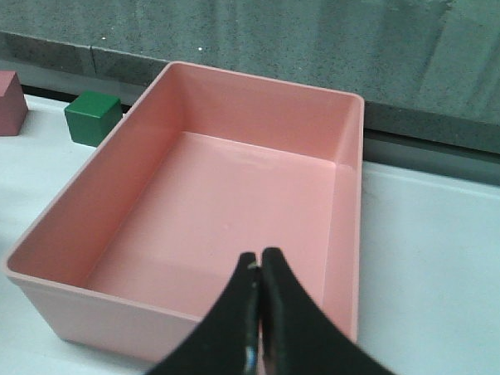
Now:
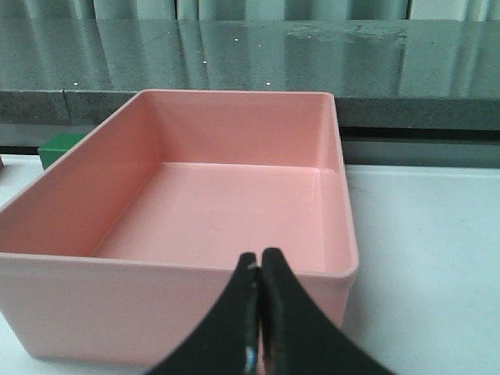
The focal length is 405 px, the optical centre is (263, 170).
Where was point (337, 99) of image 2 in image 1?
[367, 102]
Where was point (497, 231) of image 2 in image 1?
[492, 266]
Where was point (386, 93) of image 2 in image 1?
[418, 101]
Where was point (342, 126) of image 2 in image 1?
[366, 128]
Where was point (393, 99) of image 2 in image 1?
[424, 112]
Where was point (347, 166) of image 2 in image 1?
[365, 165]
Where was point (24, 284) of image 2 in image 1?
[59, 300]
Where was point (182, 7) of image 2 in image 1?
out of view
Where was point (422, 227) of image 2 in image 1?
[423, 250]
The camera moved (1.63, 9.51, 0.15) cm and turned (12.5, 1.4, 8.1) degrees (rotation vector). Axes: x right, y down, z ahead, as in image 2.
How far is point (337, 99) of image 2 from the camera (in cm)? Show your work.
Same point in image 1: (367, 102)
Lens distortion: small
Corrected for the turn = (367, 102) rotated by (-12.5, -1.4, -8.1) degrees = (351, 178)
Shift in y = 178 - 99 = 79 px
Pixels from centre = 178 - 170 = 8 px
Depth = (focal length * move down - pixels from centre * move ahead) / shift = (405 * 9.51 - 8 * 0.15) / 79 = (3851.55 - 1.2) / 79 = 3850.35 / 79 = 48.7 cm
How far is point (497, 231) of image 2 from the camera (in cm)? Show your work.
Same point in image 1: (492, 266)
Lens distortion: small
Corrected for the turn = (492, 266) rotated by (-12.5, -1.4, -8.1) degrees = (513, 328)
Shift in y = 328 - 231 = 97 px
Pixels from centre = 328 - 170 = 158 px
Depth = (focal length * move down - pixels from centre * move ahead) / shift = (405 * 9.51 - 158 * 0.15) / 97 = (3851.55 - 23.7) / 97 = 3827.85 / 97 = 39.5 cm
